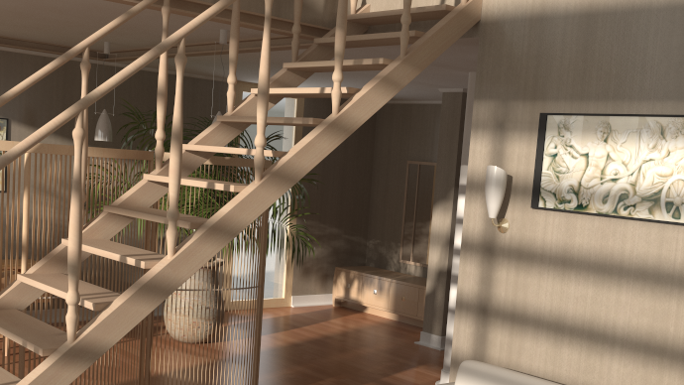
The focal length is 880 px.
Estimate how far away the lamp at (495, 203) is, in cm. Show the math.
Edges: (495, 165), (498, 231)
True size ≈ 34.8 cm
Size in pixels = √((498 − 495)² + (231 − 165)²) = 66 px
Distance from the camera = focal length × true size ÷ size in pixels = 880 × 34.8 ÷ 66 = 464.0 cm
